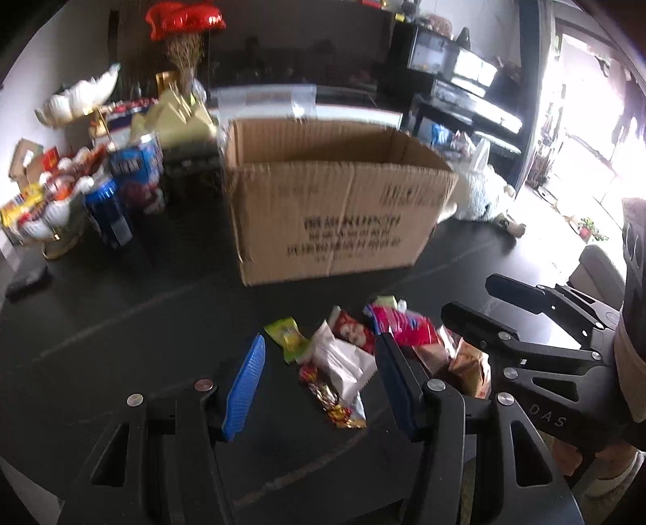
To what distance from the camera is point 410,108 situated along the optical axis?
4.203 ft

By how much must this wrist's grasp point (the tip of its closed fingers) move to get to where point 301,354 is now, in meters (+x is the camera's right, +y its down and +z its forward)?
(-0.017, 0.039, 0.090)

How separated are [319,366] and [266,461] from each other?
0.10m

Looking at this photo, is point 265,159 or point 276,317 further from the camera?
point 265,159

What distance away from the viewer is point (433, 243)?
378mm

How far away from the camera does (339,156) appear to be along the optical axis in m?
0.33

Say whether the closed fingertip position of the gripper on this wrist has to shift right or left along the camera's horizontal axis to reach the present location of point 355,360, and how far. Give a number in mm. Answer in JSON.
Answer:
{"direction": "right", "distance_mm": 33}

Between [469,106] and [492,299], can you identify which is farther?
[469,106]

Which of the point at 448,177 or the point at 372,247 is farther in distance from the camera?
the point at 372,247

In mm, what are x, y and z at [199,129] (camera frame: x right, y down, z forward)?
(-230, -277, 375)

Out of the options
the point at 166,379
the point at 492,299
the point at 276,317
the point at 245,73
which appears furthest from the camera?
the point at 245,73

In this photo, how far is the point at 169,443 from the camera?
0.15 metres

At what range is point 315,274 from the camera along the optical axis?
0.960 ft

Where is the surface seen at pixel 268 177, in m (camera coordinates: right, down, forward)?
(-0.039, -0.074, 0.177)

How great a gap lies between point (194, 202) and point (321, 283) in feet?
0.90

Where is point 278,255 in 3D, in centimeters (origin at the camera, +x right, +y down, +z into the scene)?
(-4.2, -2.0, 25.0)

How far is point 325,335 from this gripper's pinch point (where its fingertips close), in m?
0.10

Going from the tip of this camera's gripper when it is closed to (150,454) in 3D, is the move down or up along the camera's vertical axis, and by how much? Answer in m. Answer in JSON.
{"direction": "down", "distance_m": 0.018}

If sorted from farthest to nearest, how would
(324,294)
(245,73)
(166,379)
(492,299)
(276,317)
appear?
(245,73)
(492,299)
(324,294)
(276,317)
(166,379)

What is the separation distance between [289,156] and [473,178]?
1.152 ft

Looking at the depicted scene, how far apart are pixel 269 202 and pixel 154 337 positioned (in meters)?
0.19

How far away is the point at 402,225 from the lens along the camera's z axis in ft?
0.84

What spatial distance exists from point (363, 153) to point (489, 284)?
0.26 metres

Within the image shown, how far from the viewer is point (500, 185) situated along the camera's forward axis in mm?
421

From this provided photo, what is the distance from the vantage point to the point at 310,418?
0.20m

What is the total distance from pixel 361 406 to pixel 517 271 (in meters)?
0.41

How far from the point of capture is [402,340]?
232 mm
